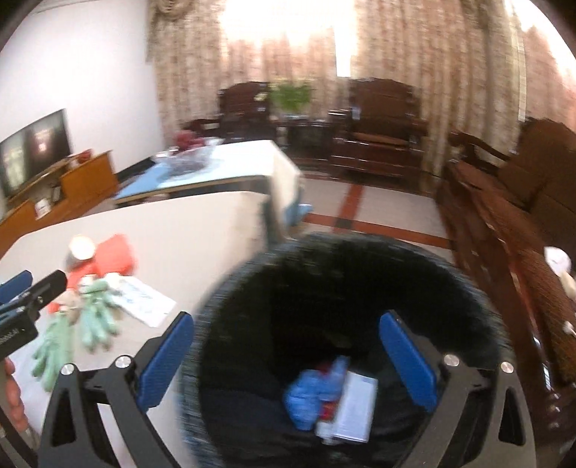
1. distance from point x=244, y=135 to point x=271, y=333?
a) 146.7 centimeters
b) 222.7 centimeters
c) 96.6 centimeters
d) 338.1 centimeters
b)
2. Find the depth of point x=162, y=312.
a) 24.9 centimeters
b) 40.4 centimeters
c) 9.5 centimeters
d) 15.4 centimeters
a)
3. At what distance from the camera does point x=471, y=246 appear?
a) 144.0 centimeters
b) 81.0 centimeters
c) 45.6 centimeters
d) 25.6 centimeters
b)
4. the depth at point x=271, y=333?
a) 29.7 centimeters
b) 59.2 centimeters
a)
5. Looking at this photo, what's the depth of point x=155, y=419?
a) 13.7 centimeters
b) 63.1 centimeters
c) 29.4 centimeters
a)
6. In terms of distance to the camera, which is greater: point x=286, y=59 or point x=133, y=239?
a) point x=286, y=59
b) point x=133, y=239
a)
7. Camera distance of point x=244, y=135?
a) 105.8 centimeters
b) 51.8 centimeters
c) 216.3 centimeters
c)
